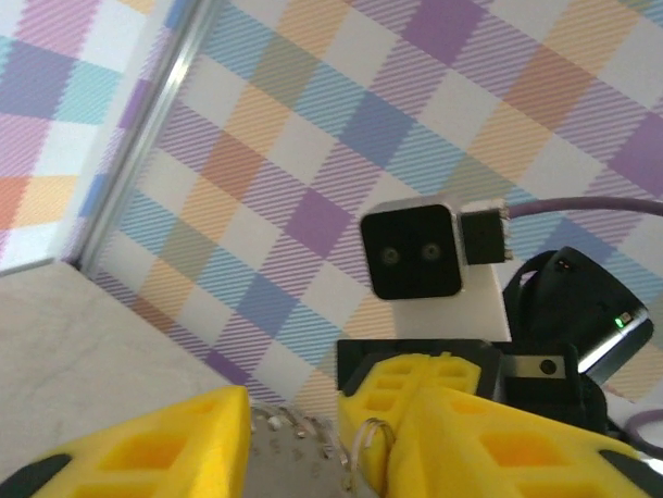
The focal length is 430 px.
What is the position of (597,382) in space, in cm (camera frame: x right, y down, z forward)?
(14.9, 7.4, 23.8)

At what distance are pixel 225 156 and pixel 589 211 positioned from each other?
0.57 m

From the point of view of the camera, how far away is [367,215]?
0.598ft

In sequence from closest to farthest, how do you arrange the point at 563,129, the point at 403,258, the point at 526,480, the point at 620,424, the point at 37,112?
the point at 526,480
the point at 403,258
the point at 620,424
the point at 37,112
the point at 563,129

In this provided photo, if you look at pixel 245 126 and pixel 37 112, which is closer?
pixel 37 112

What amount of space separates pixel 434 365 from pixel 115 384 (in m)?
0.56

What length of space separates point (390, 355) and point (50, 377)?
1.756ft

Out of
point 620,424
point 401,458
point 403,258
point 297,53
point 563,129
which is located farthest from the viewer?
point 297,53

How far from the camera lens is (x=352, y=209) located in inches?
27.29

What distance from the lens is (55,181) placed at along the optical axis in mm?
633

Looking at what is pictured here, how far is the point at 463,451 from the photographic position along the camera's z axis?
65 millimetres

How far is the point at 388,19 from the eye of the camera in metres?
0.63

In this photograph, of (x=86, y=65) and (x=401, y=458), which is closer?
(x=401, y=458)

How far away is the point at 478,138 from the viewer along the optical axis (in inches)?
24.99

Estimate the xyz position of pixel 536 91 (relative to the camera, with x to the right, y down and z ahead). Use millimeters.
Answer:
(293, -225, 607)

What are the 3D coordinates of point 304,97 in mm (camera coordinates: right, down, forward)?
(-42, -241, 675)

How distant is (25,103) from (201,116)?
25.9 centimetres

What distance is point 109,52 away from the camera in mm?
579

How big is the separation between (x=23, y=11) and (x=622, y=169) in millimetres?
771

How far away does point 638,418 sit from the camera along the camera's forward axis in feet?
0.98

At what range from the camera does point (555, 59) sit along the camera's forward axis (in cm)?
59.4

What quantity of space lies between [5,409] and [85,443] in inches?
21.01

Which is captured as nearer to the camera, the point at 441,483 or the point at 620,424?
the point at 441,483
